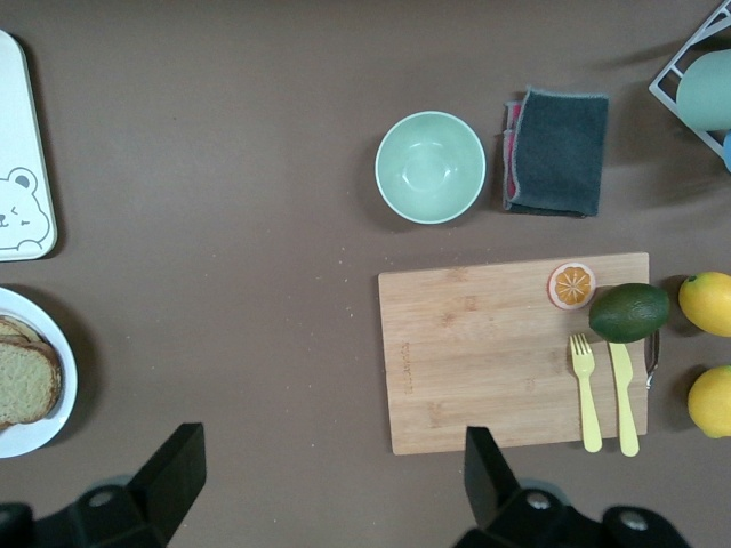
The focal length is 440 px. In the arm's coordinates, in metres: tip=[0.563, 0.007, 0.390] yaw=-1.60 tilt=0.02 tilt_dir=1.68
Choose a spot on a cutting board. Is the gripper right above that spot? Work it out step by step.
Cutting board: at (478, 356)
Where the gripper would land: (363, 287)
Gap right in the image ≈ 0.141 m
Gap up in the image ≈ -0.087 m
Image right, in the arm's axes = (cos(yaw), sin(yaw)) = (cos(-1.60), sin(-1.60)) = (-0.029, -1.000)
Image up, in the arm's axes = (-sin(yaw), cos(yaw)) = (1.000, -0.029)
Move = gap right × image right + gap up × image up = 0.141 × (-0.029, -1.000) + (-0.087) × (1.000, -0.029) = (-0.091, -0.138) m
Target = tip + move = (0.563, 0.007) + (-0.091, -0.138) = (0.472, -0.131) m
Length of the move = √((-0.091)² + (-0.138)²) = 0.165 m
Lined up (within 0.02 m)? 0.165 ≥ 0.02, so no
